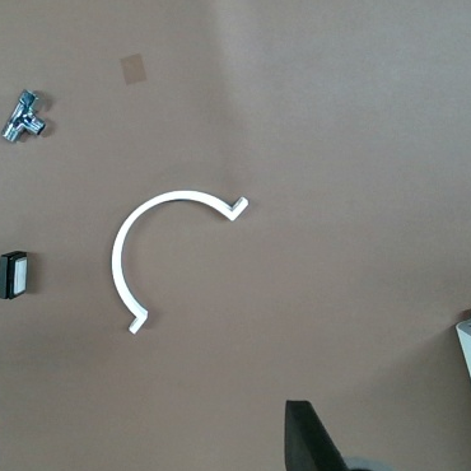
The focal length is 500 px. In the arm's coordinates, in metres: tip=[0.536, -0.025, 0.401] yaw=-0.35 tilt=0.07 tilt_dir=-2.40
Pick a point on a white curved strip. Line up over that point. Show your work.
White curved strip: at (233, 211)
Spot straight below the gripper: (176, 227)
Error right in the image ≈ 0.065 m
Error up in the image ≈ 0.018 m
Image right, in the arm's axes = (cos(yaw), sin(yaw)) = (cos(-0.35), sin(-0.35)) = (0.939, -0.343)
Image up, in the arm's axes = (-sin(yaw), cos(yaw)) = (0.343, 0.939)
Move = error right × image right + error up × image up = 0.065 × (0.939, -0.343) + 0.018 × (0.343, 0.939) = (0.067, -0.005) m
Target = tip + move = (0.536, -0.025) + (0.067, -0.005) = (0.603, -0.030) m
Length of the move = √(0.067² + (-0.005)²) = 0.067 m
Lined up before moving (within 0.02 m)? 0.067 ≥ 0.02, so no
